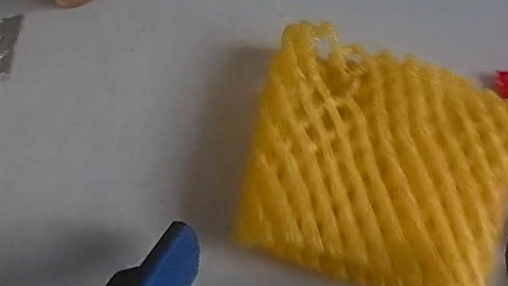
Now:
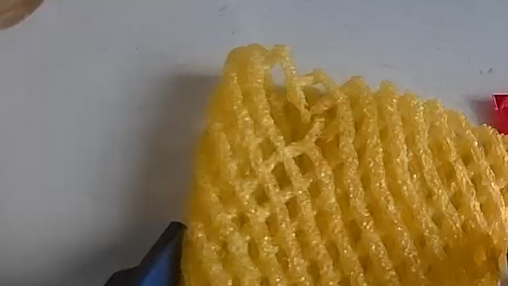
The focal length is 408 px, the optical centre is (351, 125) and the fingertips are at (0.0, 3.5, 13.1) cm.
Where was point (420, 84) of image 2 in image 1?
[437, 58]
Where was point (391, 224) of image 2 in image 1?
[413, 161]
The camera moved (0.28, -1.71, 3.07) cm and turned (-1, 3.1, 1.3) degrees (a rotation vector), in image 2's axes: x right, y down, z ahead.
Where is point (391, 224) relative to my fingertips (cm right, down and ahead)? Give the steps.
Match in image 1: (413, 161)
Lens distortion: small
With the camera's turn undone = (413, 161) rotated by (1, -3.1, -1.3) degrees = (391, 152)
Disparity in y = 152 - 224 = -72 px
Pixels from centre = 152 - 125 = 27 px
Depth = (focal length * move down - pixels from centre * move ahead) / disparity = (408 * (-1.71) - 27 * 3.07) / (-72) = (-697.68 - 82.89) / (-72) = -780.57 / (-72) = 10.8 cm
Right of the camera = (x - centre x) * depth / focal length = (391 - 351) * 10.8 / 408 = 1.1 cm
Down from the camera = (y - centre y) * depth / focal length = (224 - 125) * 10.8 / 408 = 2.6 cm
Offset = (right, down, depth) - fingertips = (1.1, 2.6, 10.8) - (0.0, 3.5, 13.1) = (1.1, -0.9, -2.3) cm
Between the fingers? maybe
